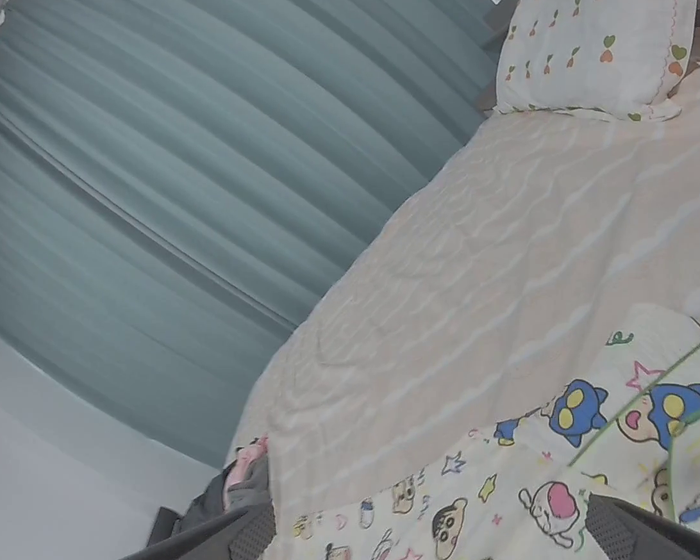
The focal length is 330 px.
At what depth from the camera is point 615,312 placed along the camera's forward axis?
0.685ft

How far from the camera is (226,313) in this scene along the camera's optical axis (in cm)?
173.7

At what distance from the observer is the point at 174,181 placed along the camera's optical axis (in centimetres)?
148.1

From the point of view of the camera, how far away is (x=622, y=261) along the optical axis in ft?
0.765

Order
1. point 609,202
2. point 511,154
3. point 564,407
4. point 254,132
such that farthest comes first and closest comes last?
point 254,132, point 511,154, point 609,202, point 564,407

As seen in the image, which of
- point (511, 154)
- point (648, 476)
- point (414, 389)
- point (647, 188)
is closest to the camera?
point (648, 476)

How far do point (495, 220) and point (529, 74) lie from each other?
0.405 meters

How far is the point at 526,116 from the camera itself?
2.252ft

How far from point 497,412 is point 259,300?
5.079 ft

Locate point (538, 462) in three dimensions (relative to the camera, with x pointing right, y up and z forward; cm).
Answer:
(12.9, -12.6, 18.4)

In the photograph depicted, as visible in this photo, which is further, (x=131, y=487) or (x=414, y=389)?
(x=131, y=487)

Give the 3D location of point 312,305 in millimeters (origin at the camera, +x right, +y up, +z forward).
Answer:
(-187, -123, 1685)

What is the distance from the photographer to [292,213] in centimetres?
149.2

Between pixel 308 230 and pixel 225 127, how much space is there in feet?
1.845

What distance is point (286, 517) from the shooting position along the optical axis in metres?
0.492

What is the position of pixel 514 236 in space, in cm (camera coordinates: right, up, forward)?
(22.3, 6.7, 42.6)

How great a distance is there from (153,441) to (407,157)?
8.567 ft

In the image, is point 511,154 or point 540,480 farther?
point 511,154

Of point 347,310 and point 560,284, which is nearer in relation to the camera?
point 560,284

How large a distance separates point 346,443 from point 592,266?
16.12 inches

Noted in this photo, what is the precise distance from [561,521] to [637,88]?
509 mm

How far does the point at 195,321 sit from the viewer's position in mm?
1780

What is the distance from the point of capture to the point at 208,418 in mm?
2086
